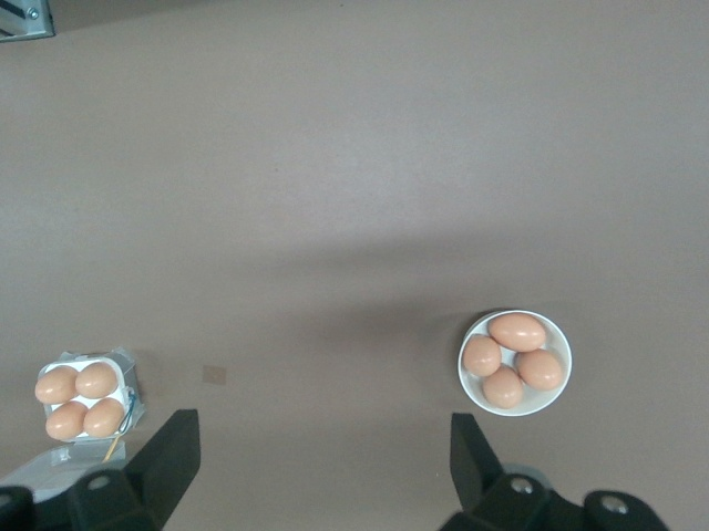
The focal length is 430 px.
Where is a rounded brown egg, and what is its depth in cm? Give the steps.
Pixel: (96, 381)
Edge pixels: (92, 364), (100, 398)
Size in pixels = sqrt((100 - 92)^2 + (398 - 364)^2) = 35 px
Physical size: about 4.0 cm
Depth = focal length * physical size / size in pixels = 430 * 4.0 / 35 = 49.1 cm
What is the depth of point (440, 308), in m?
0.501
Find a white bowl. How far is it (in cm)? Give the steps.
Pixel: (535, 401)
Edge pixels: (458, 363), (571, 363)
Size in pixels = 571 - 458 = 113 px
Physical size: about 12.0 cm
Depth = focal length * physical size / size in pixels = 430 * 12.0 / 113 = 45.7 cm
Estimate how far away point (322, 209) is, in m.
0.494
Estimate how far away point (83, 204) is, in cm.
51.0
